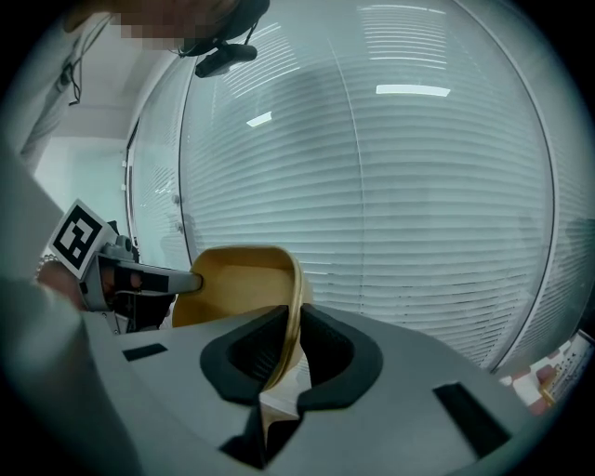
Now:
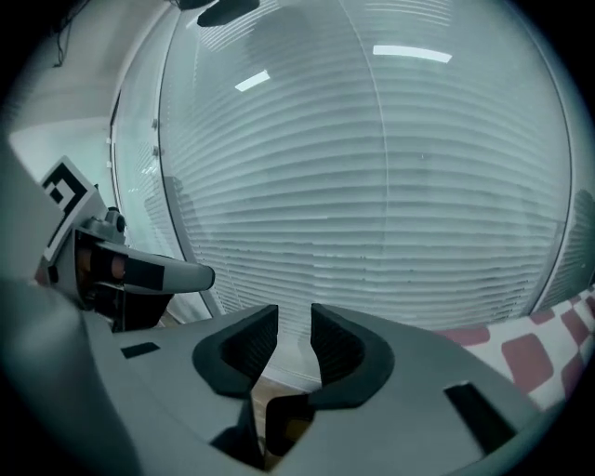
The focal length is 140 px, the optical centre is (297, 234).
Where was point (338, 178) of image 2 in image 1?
[329, 298]
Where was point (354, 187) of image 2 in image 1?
[339, 304]
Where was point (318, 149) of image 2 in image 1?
[317, 279]
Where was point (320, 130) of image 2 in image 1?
[319, 267]
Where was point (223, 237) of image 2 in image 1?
hidden
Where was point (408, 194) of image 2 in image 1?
[376, 312]
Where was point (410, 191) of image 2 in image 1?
[378, 310]
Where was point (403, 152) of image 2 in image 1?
[376, 288]
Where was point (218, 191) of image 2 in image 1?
hidden
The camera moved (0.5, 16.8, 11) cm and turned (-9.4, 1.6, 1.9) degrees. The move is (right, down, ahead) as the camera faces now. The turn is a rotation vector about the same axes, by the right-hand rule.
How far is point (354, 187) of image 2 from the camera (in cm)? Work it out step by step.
In image 1: (339, 304)
Lens distortion: too large to triangulate
Depth by eye ≈ 18.7 cm
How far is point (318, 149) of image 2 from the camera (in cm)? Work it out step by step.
In image 1: (317, 279)
Lens distortion: too large to triangulate
Depth by eye ≈ 18.4 cm
